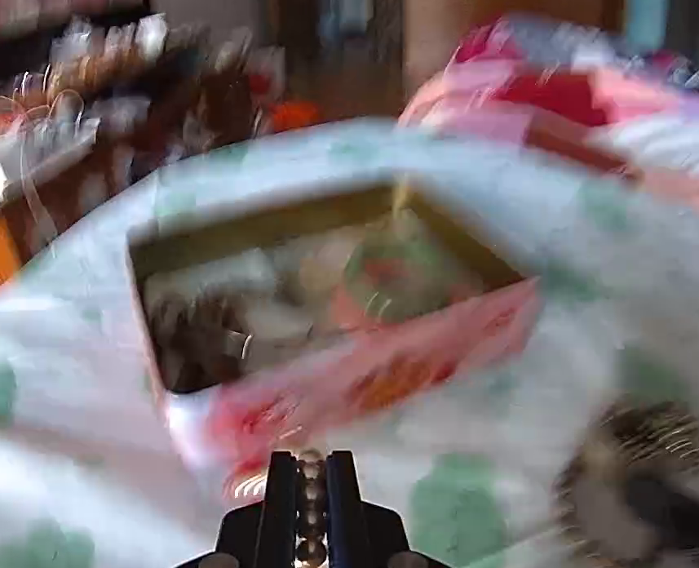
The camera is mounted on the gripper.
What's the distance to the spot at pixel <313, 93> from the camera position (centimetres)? 286.8cm.
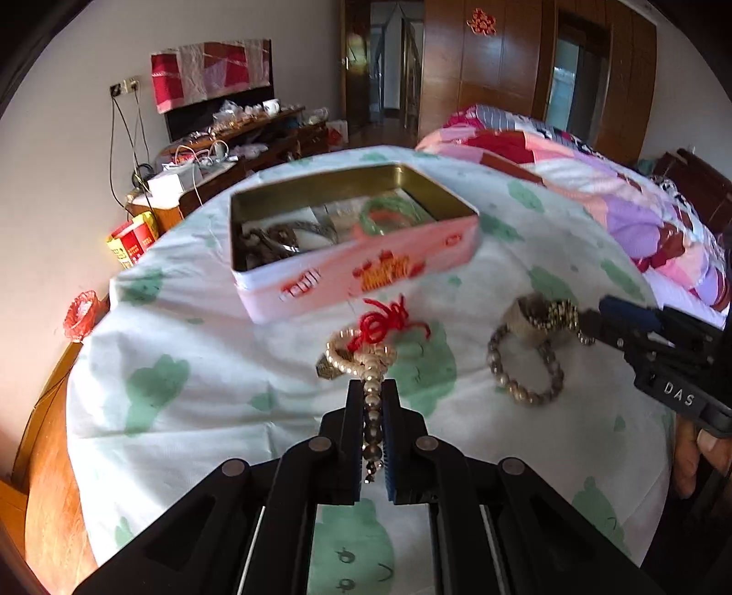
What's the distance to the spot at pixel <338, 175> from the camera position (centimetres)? 28.2cm.
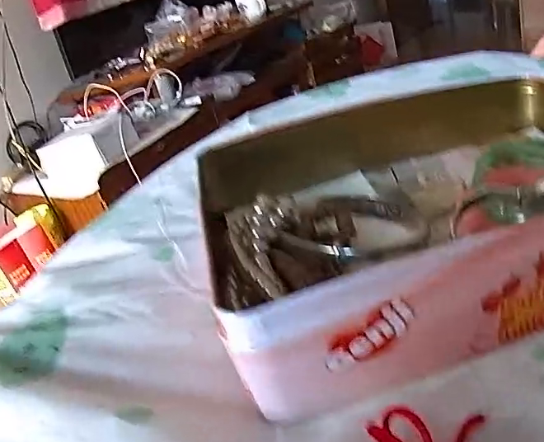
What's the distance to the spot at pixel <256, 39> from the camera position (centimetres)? 178.2cm.
